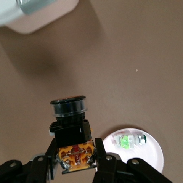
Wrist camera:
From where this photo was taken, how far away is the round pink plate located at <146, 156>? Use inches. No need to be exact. Around 16 inches.
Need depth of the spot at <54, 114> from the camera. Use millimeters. The camera is 136 millimeters from the spot at <54, 114>.
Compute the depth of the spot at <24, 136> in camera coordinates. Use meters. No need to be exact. 0.40 meters or so.
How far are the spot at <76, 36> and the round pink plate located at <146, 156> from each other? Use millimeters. They're about 382 millimeters apart.
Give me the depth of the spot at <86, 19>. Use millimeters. It's 385 millimeters away.
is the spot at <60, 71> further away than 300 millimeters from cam Yes
